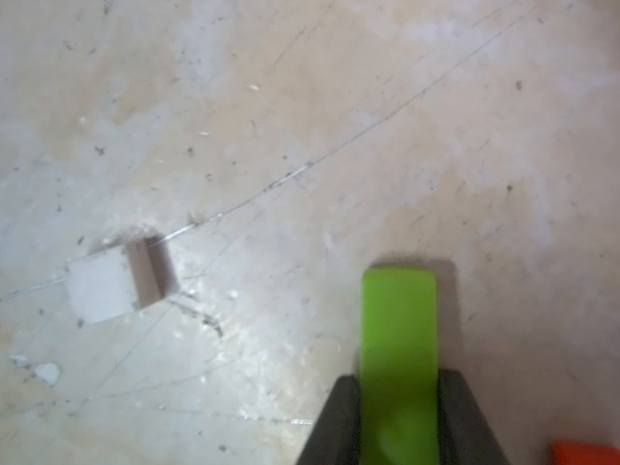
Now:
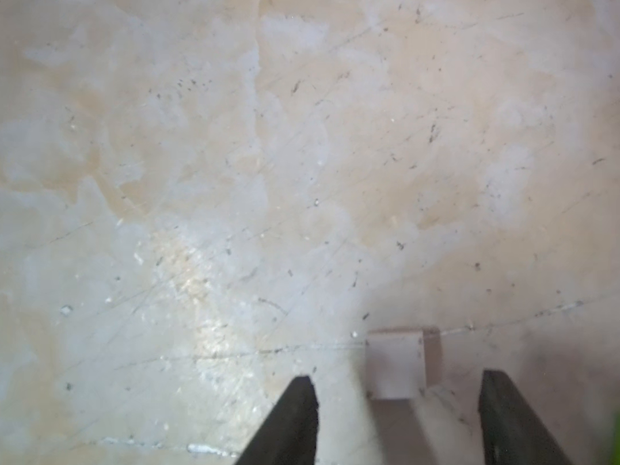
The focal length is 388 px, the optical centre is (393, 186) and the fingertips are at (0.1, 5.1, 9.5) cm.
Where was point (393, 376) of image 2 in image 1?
[97, 297]
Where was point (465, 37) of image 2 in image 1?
out of view
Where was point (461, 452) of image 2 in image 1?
[211, 355]
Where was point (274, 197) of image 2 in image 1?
out of view
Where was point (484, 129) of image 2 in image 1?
out of view
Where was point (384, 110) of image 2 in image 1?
out of view
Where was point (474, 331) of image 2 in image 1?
[201, 225]
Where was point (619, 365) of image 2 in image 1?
[363, 221]
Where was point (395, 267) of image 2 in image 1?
[99, 176]
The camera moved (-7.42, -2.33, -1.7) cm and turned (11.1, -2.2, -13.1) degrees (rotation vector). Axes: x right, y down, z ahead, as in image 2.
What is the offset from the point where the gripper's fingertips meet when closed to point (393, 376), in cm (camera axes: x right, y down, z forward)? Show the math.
In image 1: (97, 297)
Lens distortion: small
With the camera's turn undone = (97, 297) rotated by (-11.1, 2.2, 13.1) degrees = (77, 305)
Disparity in x = 77 - 393 = -316 px
Pixels from centre = 77 - 393 = -316 px
Depth = (focal length * move right - pixels from centre * move ahead) / disparity = (388 * (-7.42) - (-316) * (-1.7)) / (-316) = (-2878.96 - 537.2) / (-316) = -3416.16 / (-316) = 10.8 cm
Right of the camera ≈ 0.0 cm
Down from the camera ≈ 4.9 cm
Offset = (right, down, depth) - fingertips = (0.0, 4.9, 10.8) - (0.1, 5.1, 9.5) = (-0.1, -0.2, 1.3) cm
Between the fingers? maybe
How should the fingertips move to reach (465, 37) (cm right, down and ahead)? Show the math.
In image 1: out of view, so can't triangulate
Estimated depth ≈ 13.4 cm
Right of the camera ≈ 2.5 cm
Down from the camera ≈ -4.8 cm
Offset = (right, down, depth) - fingertips = (2.5, -4.8, 13.4) - (0.1, 5.1, 9.5) = (2.4, -9.9, 3.9) cm
Between the fingers? no
